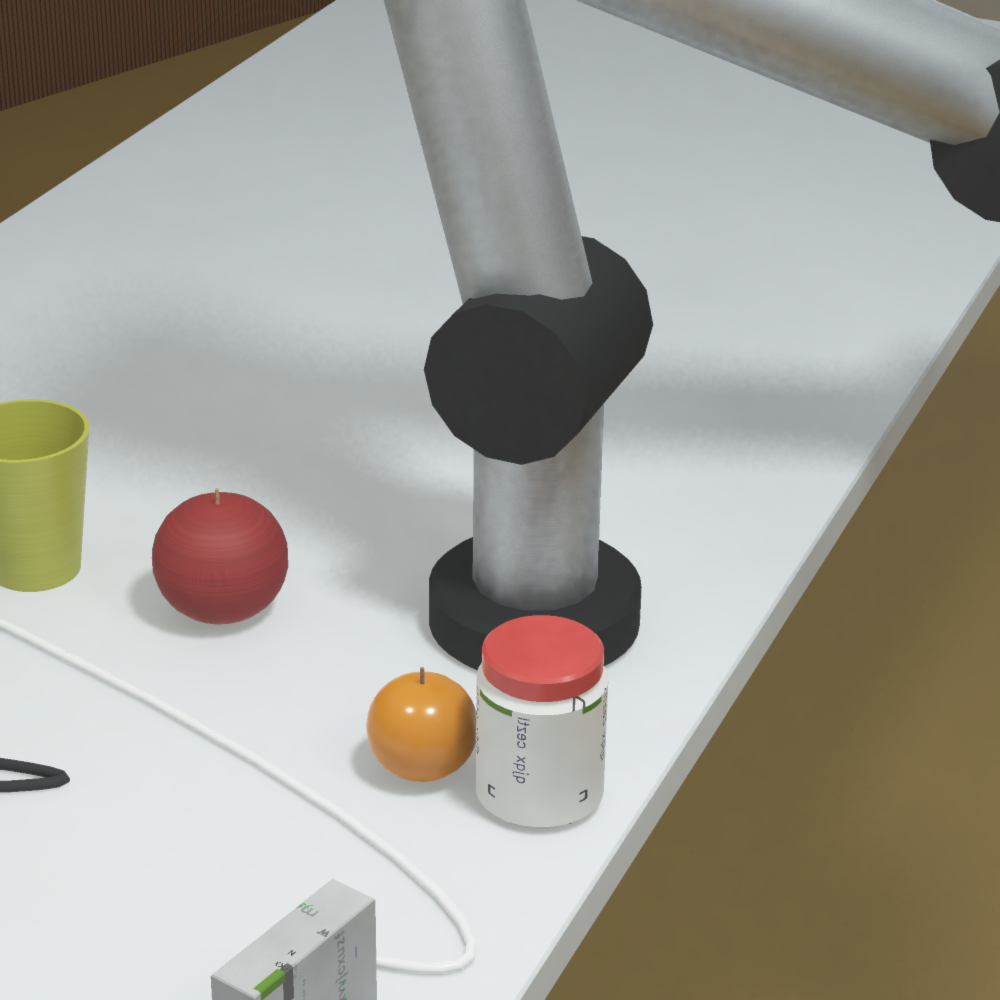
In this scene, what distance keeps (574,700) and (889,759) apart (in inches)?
66.05

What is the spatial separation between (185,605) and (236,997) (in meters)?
0.403

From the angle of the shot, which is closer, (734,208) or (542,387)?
(542,387)

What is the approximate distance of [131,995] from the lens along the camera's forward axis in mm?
1278

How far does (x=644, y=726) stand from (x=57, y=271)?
74.5 centimetres

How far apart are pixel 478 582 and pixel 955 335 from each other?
0.569 m

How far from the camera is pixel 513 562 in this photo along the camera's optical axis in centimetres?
151.2

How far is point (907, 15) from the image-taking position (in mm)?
1442

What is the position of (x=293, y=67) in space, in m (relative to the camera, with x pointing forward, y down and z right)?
(2.398, -0.405, -0.193)

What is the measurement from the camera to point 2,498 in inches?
61.34

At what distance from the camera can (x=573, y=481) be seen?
1487mm

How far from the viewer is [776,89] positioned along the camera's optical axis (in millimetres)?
2364

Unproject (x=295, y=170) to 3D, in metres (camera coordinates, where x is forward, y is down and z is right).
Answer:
(2.186, -0.281, -0.175)

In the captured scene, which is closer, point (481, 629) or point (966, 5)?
point (481, 629)

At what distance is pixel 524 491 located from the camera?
1484 millimetres

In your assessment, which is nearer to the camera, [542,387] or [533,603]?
[542,387]

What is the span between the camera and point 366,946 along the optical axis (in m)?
1.243

